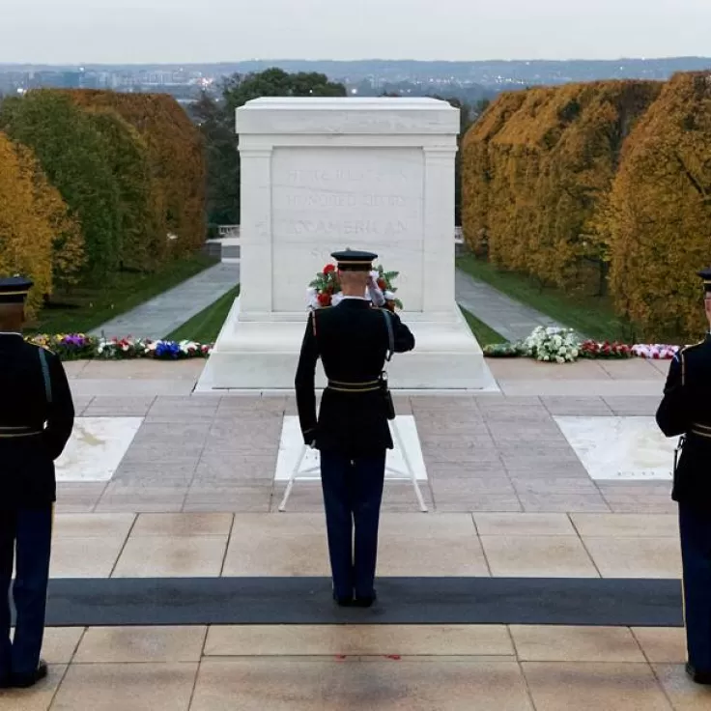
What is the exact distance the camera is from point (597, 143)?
109 ft

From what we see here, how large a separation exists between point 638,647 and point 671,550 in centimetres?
125

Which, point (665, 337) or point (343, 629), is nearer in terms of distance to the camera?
point (343, 629)

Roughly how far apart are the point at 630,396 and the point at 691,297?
543 inches

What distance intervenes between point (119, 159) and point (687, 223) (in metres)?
19.2

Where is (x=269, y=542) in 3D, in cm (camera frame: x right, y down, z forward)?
(-42, 90, 600)

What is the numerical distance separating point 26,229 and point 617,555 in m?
21.0

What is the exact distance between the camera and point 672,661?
4.61 meters

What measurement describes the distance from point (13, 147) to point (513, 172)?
17.4 metres

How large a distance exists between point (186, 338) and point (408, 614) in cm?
2171

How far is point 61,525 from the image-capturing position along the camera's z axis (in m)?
6.31

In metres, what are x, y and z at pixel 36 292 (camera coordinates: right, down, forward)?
(-6.42, -1.27, 25.02)

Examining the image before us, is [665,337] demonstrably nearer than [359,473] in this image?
No

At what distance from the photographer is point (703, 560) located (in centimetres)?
433

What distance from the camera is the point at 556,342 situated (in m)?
10.6

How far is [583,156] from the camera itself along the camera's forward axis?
33094mm

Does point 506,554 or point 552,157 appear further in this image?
point 552,157

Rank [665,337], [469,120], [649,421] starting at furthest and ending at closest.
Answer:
[469,120]
[665,337]
[649,421]

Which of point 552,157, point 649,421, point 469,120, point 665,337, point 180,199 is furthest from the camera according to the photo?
point 469,120

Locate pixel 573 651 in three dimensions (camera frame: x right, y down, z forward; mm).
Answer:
(821, 1116, 4688)

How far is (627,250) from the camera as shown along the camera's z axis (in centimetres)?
2377

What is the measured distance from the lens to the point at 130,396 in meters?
9.10

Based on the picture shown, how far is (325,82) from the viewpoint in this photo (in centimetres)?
7312
